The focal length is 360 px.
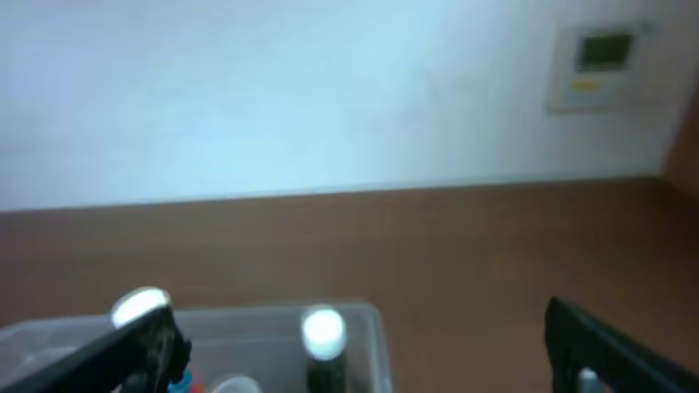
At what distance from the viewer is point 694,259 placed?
1.501 feet

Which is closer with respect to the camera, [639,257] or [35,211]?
[639,257]

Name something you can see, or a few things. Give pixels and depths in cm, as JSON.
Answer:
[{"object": "wall panel", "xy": [600, 63], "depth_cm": 56.4}, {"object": "dark bottle", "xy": [323, 341], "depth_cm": 25.1}]

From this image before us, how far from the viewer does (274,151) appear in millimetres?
642

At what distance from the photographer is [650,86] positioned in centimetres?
58.8

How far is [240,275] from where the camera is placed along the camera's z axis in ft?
1.60

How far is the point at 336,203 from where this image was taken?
2.094ft

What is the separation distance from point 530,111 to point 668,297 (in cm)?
33.6

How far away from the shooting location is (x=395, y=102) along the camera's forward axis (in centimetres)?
59.9

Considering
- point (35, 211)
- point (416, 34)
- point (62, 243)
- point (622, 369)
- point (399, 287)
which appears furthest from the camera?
point (35, 211)

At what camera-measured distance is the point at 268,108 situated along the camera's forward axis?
1.977ft

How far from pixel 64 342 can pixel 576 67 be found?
751mm

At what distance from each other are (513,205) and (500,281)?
0.20m

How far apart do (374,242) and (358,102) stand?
239 mm

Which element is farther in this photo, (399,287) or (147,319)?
(399,287)

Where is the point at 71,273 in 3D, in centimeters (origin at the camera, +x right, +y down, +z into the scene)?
(-40.1, 11.5, 51.2)

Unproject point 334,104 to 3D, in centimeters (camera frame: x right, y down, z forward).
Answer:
(-2.0, -15.4, 60.0)

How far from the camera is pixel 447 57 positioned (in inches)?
22.15
